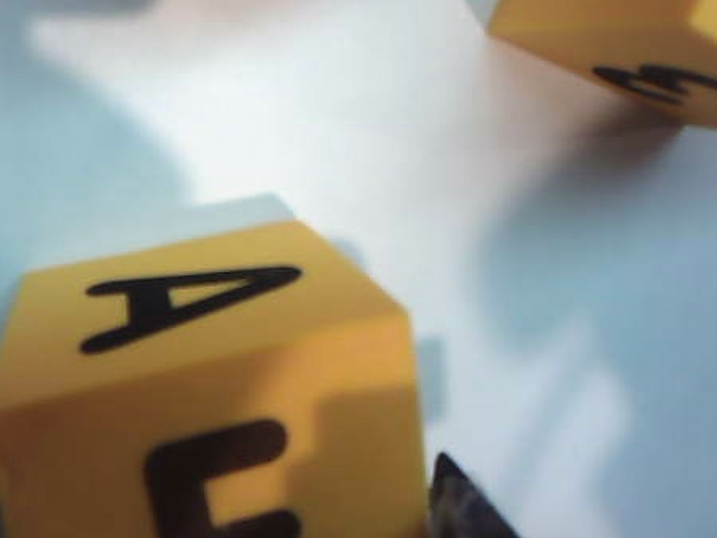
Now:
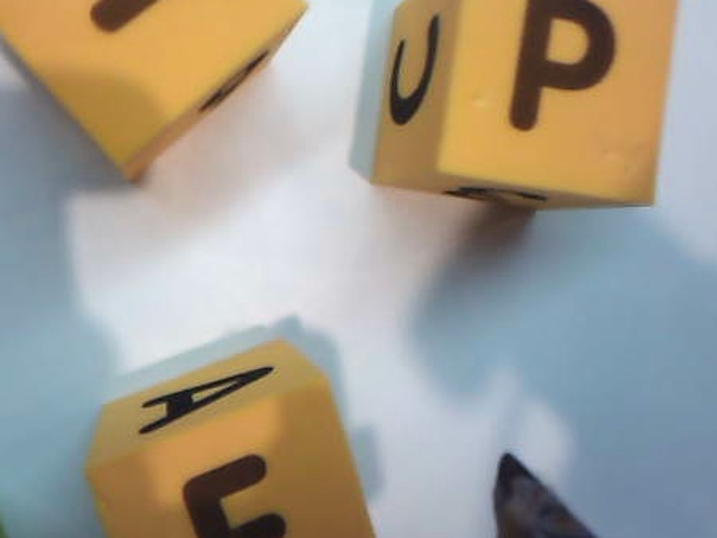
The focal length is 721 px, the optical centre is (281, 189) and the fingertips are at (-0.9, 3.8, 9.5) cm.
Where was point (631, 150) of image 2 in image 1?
out of view
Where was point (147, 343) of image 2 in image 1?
[116, 189]
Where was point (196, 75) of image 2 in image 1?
out of view
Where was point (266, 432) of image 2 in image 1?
[299, 385]
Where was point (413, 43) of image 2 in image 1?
out of view
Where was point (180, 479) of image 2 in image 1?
[143, 445]
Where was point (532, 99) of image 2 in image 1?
out of view
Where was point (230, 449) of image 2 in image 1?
[234, 405]
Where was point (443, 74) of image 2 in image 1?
out of view
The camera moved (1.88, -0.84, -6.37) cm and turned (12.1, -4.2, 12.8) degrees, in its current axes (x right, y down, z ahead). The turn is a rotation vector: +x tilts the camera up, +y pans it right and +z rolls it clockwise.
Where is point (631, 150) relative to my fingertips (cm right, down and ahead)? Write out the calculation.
In image 1: out of view, so can't triangulate
Depth by eye ≈ 15.7 cm
Right of the camera = (x - centre x) × depth / focal length = (631 - 281) × 15.7 / 721 = 7.6 cm
Down from the camera = (y - centre y) × depth / focal length = (150 - 189) × 15.7 / 721 = -0.8 cm
From the fingertips = (right, down, depth) - fingertips = (7.6, -0.8, 15.7) - (-0.9, 3.8, 9.5) = (8.5, -4.6, 6.2) cm
Would the fingertips close on that exact spot? no
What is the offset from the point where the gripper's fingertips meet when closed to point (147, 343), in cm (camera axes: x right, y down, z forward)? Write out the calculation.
In image 1: (116, 189)
Lens distortion: small
Corrected for the turn = (116, 189) rotated by (-12.1, 4.2, -12.8) degrees = (188, 373)
Disparity in x = 188 - 147 = 41 px
Pixels from centre = 188 - 281 = -93 px
Depth = (focal length × move right - pixels from centre × move ahead) / disparity = (721 × 1.88 - (-93) × (-6.37)) / 41 = (1355.48 - 592.41) / 41 = 763.07 / 41 = 18.6 cm
Right of the camera = (x - centre x) × depth / focal length = (147 - 281) × 18.6 / 721 = -3.5 cm
Down from the camera = (y - centre y) × depth / focal length = (343 - 189) × 18.6 / 721 = 4.0 cm
From the fingertips = (right, down, depth) - fingertips = (-3.5, 4.0, 18.6) - (-0.9, 3.8, 9.5) = (-2.6, 0.2, 9.1) cm
Would the fingertips close on that exact spot? no
